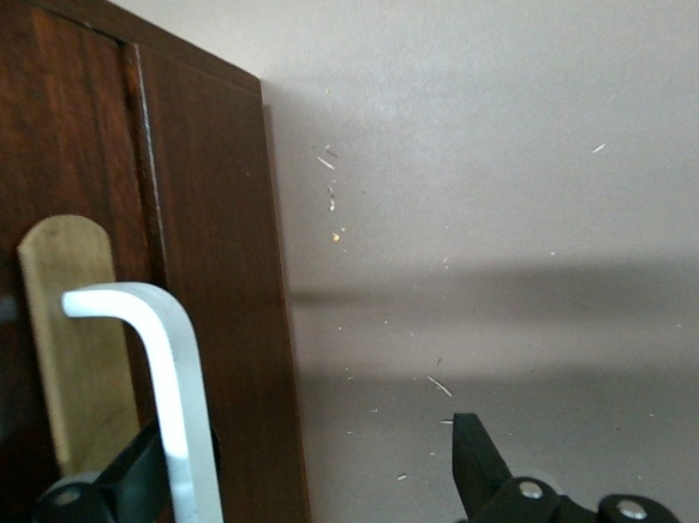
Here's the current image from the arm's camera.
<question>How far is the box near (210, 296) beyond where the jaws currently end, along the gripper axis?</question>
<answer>3.7 cm ahead.</answer>
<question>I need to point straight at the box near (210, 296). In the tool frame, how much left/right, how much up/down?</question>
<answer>It's 4.7 cm to the left and 4.1 cm up.</answer>
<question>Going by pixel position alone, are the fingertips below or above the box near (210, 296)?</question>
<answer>In the camera image, the fingertips are below the box near (210, 296).</answer>
